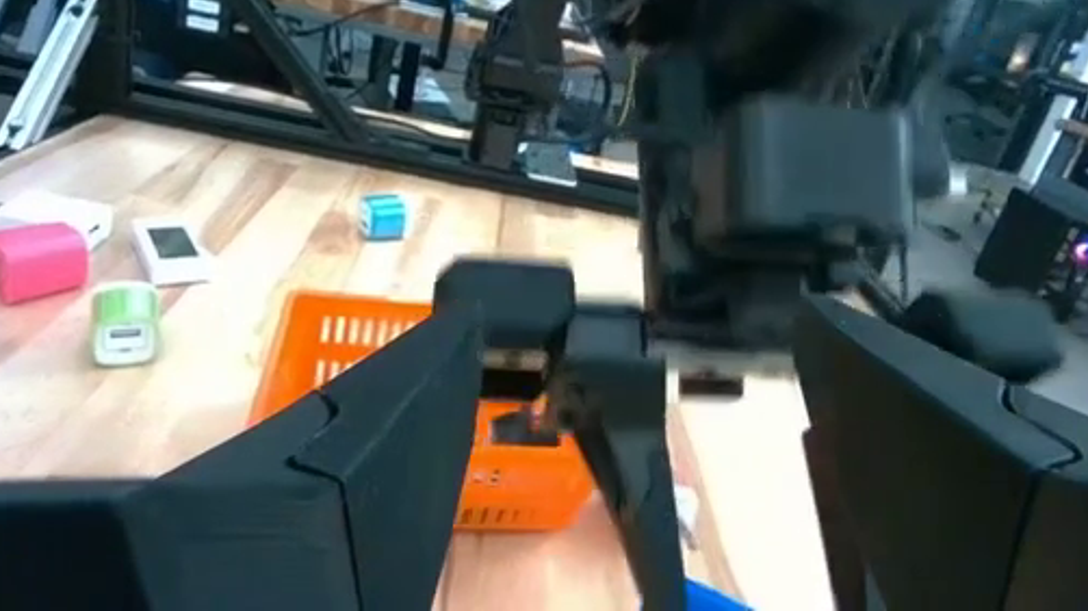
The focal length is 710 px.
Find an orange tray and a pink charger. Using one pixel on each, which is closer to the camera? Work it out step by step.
Orange tray: at (527, 490), depth ≈ 30.4 cm
Pink charger: at (35, 254), depth ≈ 37.6 cm
Depths: 30.4 < 37.6
Closer: orange tray
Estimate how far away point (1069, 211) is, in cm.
295.3
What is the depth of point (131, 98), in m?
0.642
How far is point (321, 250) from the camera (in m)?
0.514
